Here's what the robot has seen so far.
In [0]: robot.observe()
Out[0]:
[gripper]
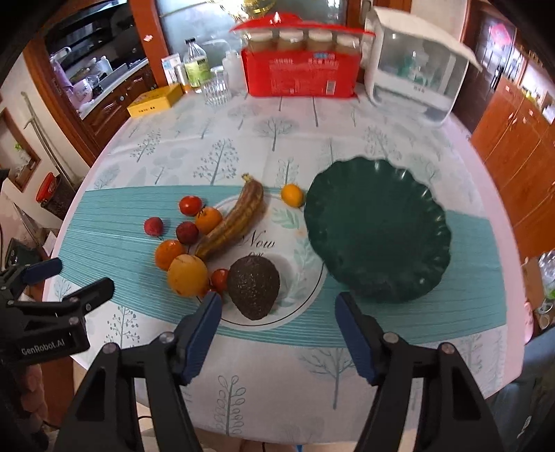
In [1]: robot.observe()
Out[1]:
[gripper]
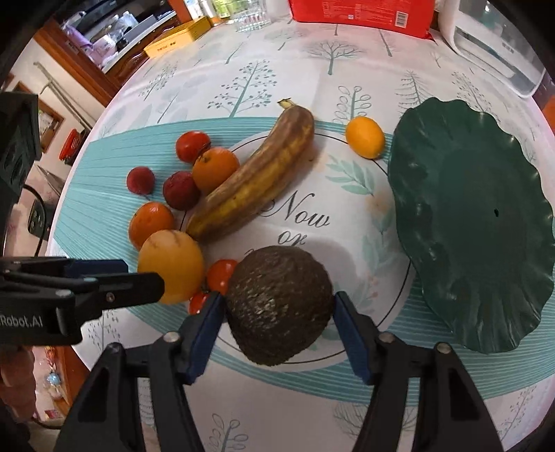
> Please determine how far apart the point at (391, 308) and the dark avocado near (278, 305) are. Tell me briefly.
Roughly 3.6 inches.
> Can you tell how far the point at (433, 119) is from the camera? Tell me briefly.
Estimated at 5.3 inches.
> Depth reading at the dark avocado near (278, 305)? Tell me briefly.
The depth is 3.7 inches.
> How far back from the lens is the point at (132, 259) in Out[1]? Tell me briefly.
I'd estimate 7.3 inches.
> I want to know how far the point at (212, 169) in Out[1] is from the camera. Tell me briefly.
Somewhere near 6.0 inches.
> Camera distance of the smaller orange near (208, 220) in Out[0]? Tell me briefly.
It's 11.0 inches away.
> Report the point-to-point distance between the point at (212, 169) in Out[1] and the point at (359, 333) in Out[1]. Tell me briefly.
approx 5.7 inches
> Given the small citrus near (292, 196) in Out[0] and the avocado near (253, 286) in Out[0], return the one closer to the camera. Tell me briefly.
Going with the avocado.
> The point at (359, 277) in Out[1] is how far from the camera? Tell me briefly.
5.6 inches.
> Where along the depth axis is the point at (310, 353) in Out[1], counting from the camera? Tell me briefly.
The depth is 5.3 inches.
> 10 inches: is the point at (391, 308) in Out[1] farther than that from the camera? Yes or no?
no
